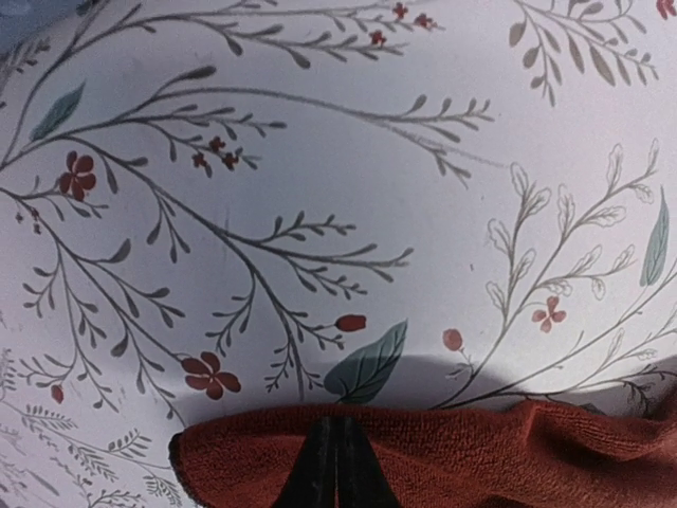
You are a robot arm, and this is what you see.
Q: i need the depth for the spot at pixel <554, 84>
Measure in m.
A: 0.081 m
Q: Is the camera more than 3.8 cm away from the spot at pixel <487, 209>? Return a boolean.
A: True
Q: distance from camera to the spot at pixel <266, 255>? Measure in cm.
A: 9.5 cm
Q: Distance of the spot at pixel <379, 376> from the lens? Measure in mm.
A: 103 mm
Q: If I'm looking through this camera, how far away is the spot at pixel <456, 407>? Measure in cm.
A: 10.7 cm
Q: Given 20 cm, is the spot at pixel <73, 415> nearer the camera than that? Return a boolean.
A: True
